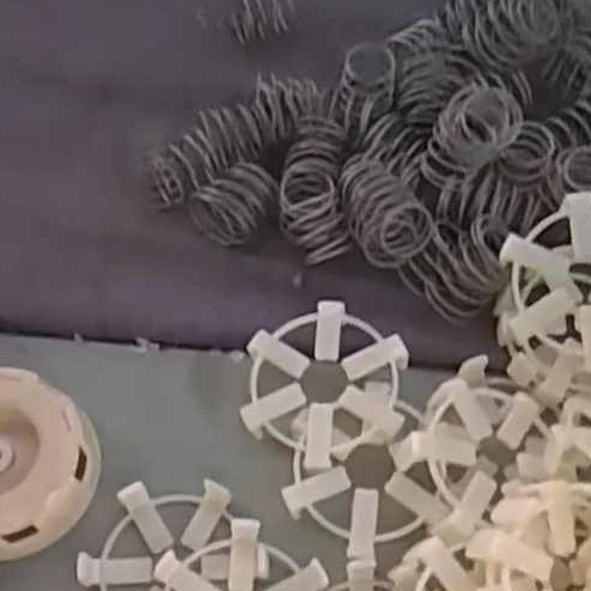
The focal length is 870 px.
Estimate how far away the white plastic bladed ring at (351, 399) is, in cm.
30.5
